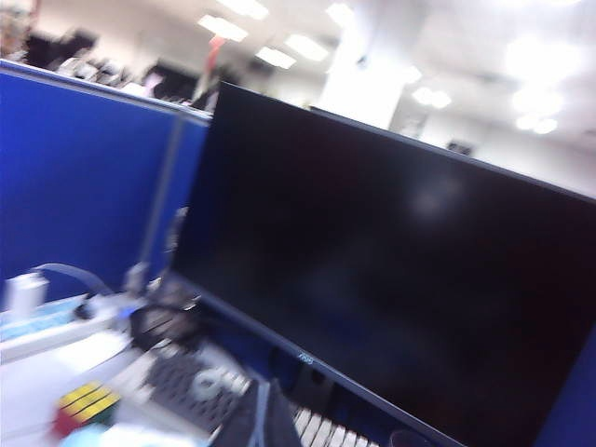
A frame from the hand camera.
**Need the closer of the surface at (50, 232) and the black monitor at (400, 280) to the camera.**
the black monitor at (400, 280)

